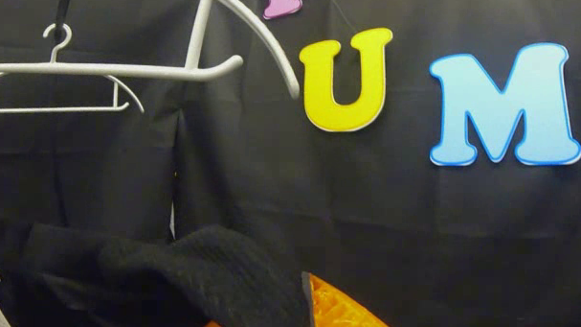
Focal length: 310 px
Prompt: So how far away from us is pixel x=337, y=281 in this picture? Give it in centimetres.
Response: Approx. 75.6cm.

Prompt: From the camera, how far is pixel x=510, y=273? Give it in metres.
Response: Approx. 0.493m.

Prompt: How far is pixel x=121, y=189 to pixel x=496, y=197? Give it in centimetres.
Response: Approx. 132.5cm.

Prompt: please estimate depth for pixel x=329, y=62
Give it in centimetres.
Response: Approx. 80.7cm.

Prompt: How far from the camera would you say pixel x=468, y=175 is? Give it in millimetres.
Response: Approx. 585mm.

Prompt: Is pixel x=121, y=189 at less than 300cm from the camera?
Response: Yes.

